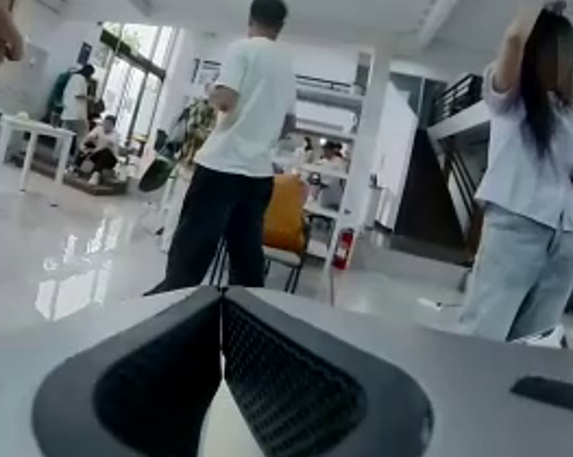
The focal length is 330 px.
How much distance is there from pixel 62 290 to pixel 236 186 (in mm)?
1151

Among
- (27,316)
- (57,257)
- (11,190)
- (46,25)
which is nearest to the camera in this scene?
(27,316)

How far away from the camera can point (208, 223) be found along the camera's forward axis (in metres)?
1.381

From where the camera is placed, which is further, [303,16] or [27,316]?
[303,16]

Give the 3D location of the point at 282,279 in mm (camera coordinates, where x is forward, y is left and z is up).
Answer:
(2866, 32, -431)

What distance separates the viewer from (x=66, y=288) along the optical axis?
1613mm

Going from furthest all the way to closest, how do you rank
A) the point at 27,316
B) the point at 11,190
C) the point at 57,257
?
1. the point at 11,190
2. the point at 57,257
3. the point at 27,316

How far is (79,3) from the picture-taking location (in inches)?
141.74

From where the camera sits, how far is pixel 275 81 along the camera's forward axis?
1313mm

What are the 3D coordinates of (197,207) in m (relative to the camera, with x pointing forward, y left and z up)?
(1.365, 0.373, 0.079)

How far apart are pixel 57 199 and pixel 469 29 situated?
493.7 centimetres

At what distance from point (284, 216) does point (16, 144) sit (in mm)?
4448

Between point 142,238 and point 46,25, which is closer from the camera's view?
point 142,238

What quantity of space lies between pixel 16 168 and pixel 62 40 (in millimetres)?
2259

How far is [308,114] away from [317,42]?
934mm

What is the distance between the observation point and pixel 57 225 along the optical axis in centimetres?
234.1

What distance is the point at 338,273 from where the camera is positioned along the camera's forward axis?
3657 mm

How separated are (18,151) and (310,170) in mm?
4306

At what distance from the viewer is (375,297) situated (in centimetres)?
316.2

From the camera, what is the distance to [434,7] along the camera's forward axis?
9.043ft

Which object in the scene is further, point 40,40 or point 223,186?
point 40,40

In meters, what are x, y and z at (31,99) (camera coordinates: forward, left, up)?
(3.771, 3.863, 1.787)

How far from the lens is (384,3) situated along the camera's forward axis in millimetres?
2984
